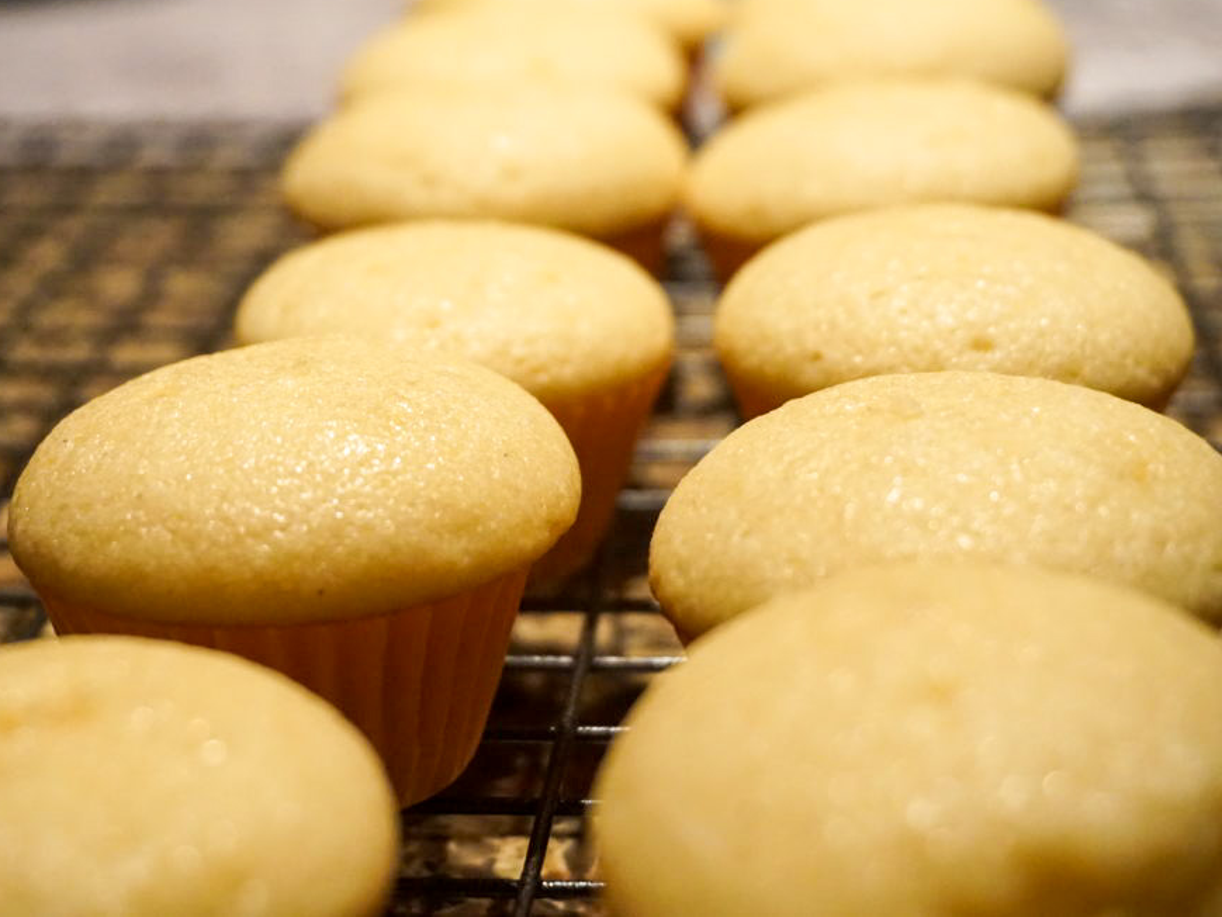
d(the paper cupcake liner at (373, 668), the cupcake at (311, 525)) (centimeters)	3
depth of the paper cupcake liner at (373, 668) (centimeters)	29
